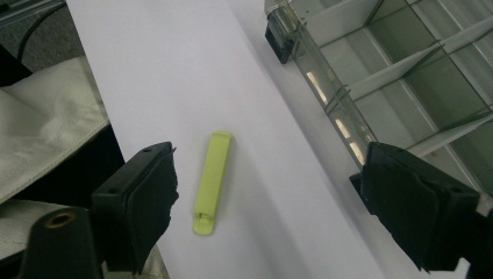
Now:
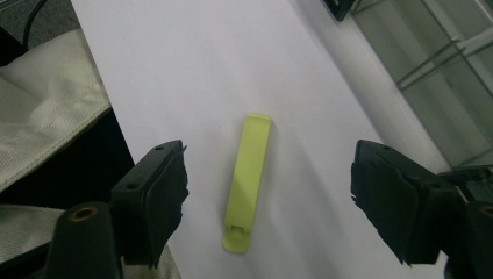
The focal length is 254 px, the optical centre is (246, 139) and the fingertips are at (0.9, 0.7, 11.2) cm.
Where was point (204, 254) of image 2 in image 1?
[179, 236]
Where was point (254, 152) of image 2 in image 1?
[216, 159]
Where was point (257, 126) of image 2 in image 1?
[220, 140]
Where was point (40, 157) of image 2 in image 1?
[53, 163]
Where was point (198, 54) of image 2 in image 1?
[179, 84]
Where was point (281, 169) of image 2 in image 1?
[238, 173]
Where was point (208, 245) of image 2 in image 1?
[182, 230]
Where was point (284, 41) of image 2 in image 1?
[243, 76]
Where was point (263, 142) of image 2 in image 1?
[224, 152]
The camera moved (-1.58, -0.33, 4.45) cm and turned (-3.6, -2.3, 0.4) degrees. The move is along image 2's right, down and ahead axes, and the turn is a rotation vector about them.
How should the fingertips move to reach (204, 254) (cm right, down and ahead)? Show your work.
Same point in image 1: (179, 236)
Lens distortion: small
Corrected for the turn = (179, 236) rotated by (3.6, 2.3, -0.4) degrees = (192, 218)
Shift in y = 218 - 254 = -36 px
Pixels from centre = 218 - 139 = 79 px
Depth = (focal length × move down - pixels from centre × move ahead) / shift = (254 × (-0.33) - 79 × 4.45) / (-36) = (-83.82 - 351.55) / (-36) = -435.37 / (-36) = 12.1 cm
Right of the camera = (x - centre x) × depth / focal length = (204 - 246) × 12.1 / 254 = -2.0 cm
Down from the camera = (y - centre y) × depth / focal length = (254 - 139) × 12.1 / 254 = 5.5 cm
From the fingertips = (right, down, depth) - fingertips = (-2.0, 5.5, 12.1) - (0.9, 0.7, 11.2) = (-2.9, 4.8, 0.9) cm
Is that point where the fingertips would close? no
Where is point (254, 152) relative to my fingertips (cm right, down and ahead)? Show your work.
Same point in image 1: (216, 159)
Lens distortion: small
Corrected for the turn = (216, 159) rotated by (3.6, 2.3, -0.4) degrees = (226, 143)
Shift in x = 226 - 254 = -28 px
Pixels from centre = 226 - 246 = -20 px
Depth = (focal length × move right - pixels from centre × move ahead) / shift = (254 × (-1.58) - (-20) × 4.45) / (-28) = (-401.32 - (-89)) / (-28) = -312.32 / (-28) = 11.2 cm
Right of the camera = (x - centre x) × depth / focal length = (254 - 246) × 11.2 / 254 = 0.4 cm
Down from the camera = (y - centre y) × depth / focal length = (152 - 139) × 11.2 / 254 = 0.6 cm
From the fingertips = (right, down, depth) - fingertips = (0.4, 0.6, 11.2) - (0.9, 0.7, 11.2) = (-0.5, -0.1, 0.0) cm
Is that point where the fingertips would close? yes
